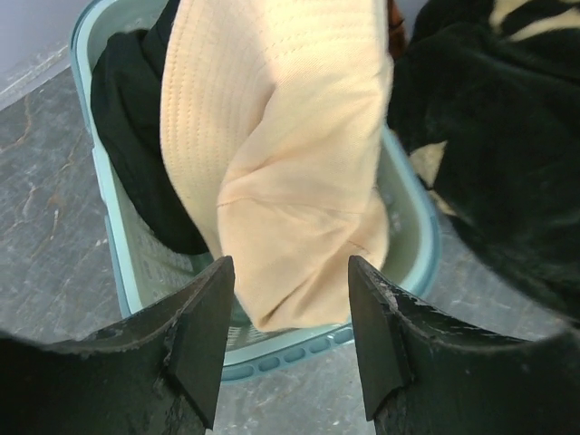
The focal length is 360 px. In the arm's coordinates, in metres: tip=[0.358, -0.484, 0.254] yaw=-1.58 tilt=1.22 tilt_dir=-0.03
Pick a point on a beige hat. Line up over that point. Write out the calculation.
Beige hat: pixel (276, 85)
Where the gripper would land: (285, 282)
Error right in the picture: about -0.007 m
Error up in the picture: about 0.077 m
Picture right, in the arm's axes = (cos(yaw), sin(yaw)) = (cos(-1.58), sin(-1.58)) = (-0.009, -1.000)
Picture up, in the arm's axes = (-sin(yaw), cos(yaw)) = (1.000, -0.009)
Move = error right * picture right + error up * picture up = -0.007 * (-0.009, -1.000) + 0.077 * (1.000, -0.009) = (0.077, 0.006) m
Target = tip + move = (0.358, -0.484) + (0.077, 0.006) = (0.435, -0.478) m
Distance to move = sqrt(0.077^2 + 0.006^2) = 0.077 m
Lined up before moving (within 0.02 m)? 0.077 >= 0.02, so no
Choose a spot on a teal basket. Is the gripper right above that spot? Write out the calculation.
Teal basket: pixel (151, 272)
Where the gripper would land: (285, 282)
Error right in the picture: about -0.088 m
Error up in the picture: about 0.013 m
Picture right, in the arm's axes = (cos(yaw), sin(yaw)) = (cos(-1.58), sin(-1.58)) = (-0.009, -1.000)
Picture up, in the arm's axes = (-sin(yaw), cos(yaw)) = (1.000, -0.009)
Move = error right * picture right + error up * picture up = -0.088 * (-0.009, -1.000) + 0.013 * (1.000, -0.009) = (0.014, 0.088) m
Target = tip + move = (0.358, -0.484) + (0.014, 0.088) = (0.372, -0.396) m
Distance to move = sqrt(0.014^2 + 0.088^2) = 0.089 m
Lined up (within 0.02 m)? 0.089 >= 0.02, so no
